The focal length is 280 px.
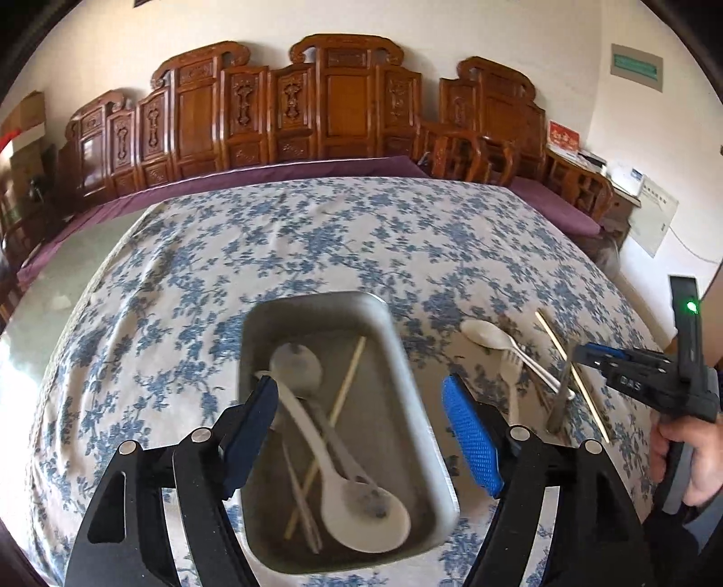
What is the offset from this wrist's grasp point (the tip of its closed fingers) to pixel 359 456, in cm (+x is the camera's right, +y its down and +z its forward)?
(-0.1, 8.1, 6.3)

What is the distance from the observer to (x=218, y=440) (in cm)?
7.1

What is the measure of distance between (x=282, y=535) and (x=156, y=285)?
0.352m

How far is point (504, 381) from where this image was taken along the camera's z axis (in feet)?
0.804

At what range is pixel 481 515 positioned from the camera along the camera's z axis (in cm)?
15.5

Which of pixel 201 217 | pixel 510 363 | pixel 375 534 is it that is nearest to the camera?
pixel 375 534

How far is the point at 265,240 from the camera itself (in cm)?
40.3

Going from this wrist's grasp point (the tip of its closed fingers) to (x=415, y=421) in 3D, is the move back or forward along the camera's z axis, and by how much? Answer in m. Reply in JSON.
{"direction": "forward", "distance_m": 0.054}

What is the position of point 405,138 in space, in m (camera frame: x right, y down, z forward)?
(0.206, -0.793, 1.120)

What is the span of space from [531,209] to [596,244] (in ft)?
2.400

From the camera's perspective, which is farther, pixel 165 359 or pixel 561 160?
pixel 561 160

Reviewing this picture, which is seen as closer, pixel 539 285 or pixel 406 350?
pixel 406 350

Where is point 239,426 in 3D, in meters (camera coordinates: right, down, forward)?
(-0.040, 0.039, 0.078)

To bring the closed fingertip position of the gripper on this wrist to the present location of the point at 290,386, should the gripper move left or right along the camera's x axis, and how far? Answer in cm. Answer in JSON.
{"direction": "left", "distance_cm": 6.0}

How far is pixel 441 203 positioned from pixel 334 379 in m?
0.449

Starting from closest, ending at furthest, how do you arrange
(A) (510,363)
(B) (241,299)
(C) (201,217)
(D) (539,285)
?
1. (A) (510,363)
2. (B) (241,299)
3. (D) (539,285)
4. (C) (201,217)

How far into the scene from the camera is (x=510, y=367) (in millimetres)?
256

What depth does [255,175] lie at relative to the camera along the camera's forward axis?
3.130ft

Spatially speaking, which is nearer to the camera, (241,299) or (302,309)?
(302,309)

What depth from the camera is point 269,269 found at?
1.136 feet

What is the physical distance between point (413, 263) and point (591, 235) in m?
1.098

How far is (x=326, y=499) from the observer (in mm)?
153

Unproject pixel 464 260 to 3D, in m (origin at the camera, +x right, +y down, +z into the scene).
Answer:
(0.153, -0.069, 0.389)

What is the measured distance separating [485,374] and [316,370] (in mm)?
164

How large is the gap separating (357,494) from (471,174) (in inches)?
34.41

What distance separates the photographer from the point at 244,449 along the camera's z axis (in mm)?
76

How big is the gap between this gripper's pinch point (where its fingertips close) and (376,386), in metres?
0.114
